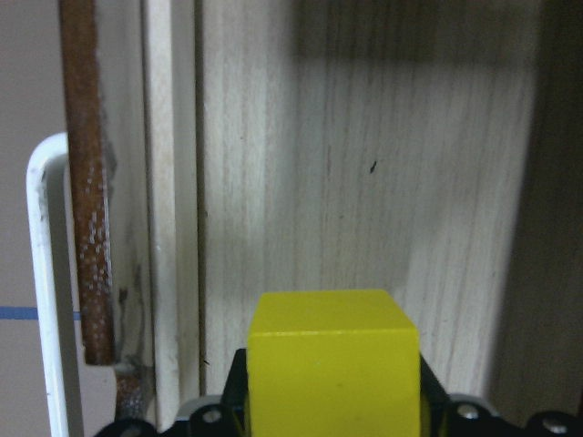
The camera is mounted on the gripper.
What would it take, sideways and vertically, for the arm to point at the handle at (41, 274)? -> left by 0.10 metres; up by 0.04 metres
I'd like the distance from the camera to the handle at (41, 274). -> 0.15 metres
